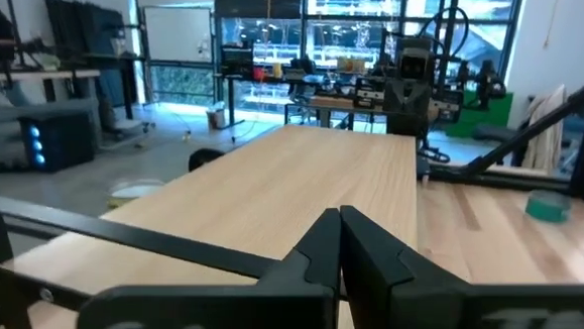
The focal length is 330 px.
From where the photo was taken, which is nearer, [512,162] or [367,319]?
[367,319]

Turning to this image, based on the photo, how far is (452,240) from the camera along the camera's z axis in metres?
0.470

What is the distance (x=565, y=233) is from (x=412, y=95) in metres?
0.330

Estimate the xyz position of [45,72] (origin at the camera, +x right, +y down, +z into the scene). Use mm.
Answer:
(-2196, -825, 2994)

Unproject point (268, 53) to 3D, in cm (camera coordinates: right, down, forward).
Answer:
(-32.9, -158.4, 469.3)

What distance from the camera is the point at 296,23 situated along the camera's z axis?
177.36 inches

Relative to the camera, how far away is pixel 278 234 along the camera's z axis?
19.8 cm

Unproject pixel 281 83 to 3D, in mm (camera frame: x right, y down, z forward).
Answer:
(-126, -1043, 4205)

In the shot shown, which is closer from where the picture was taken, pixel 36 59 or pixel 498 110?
pixel 36 59

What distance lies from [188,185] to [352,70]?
95.14 inches

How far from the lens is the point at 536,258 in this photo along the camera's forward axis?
429mm

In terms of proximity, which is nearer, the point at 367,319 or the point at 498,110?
the point at 367,319

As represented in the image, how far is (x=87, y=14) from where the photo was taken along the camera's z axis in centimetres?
388.0

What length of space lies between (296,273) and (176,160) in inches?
137.51

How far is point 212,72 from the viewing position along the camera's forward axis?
5027 millimetres

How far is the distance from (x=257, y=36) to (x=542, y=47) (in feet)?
12.025

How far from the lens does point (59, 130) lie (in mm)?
2931

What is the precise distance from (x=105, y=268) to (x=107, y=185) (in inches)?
115.54

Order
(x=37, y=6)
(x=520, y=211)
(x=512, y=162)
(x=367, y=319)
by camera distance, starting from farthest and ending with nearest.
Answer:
1. (x=37, y=6)
2. (x=512, y=162)
3. (x=520, y=211)
4. (x=367, y=319)

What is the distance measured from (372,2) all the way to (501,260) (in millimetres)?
4509

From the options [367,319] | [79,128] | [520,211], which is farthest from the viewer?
[79,128]

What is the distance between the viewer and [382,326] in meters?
0.064

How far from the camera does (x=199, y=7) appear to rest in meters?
4.844
